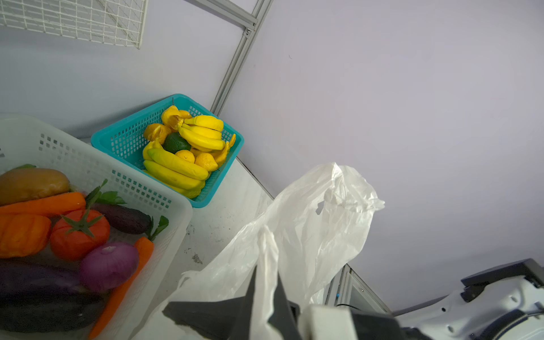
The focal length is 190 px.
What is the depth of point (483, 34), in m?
0.41
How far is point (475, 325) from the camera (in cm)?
26.8
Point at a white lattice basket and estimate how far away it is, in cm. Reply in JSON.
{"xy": [46, 138], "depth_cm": 34.4}
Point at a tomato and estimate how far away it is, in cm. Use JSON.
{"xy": [72, 242], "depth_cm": 29.3}
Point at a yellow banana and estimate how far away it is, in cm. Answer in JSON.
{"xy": [206, 144], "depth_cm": 53.4}
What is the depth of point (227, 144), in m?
0.58
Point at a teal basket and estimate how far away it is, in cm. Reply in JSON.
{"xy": [119, 140], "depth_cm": 44.6}
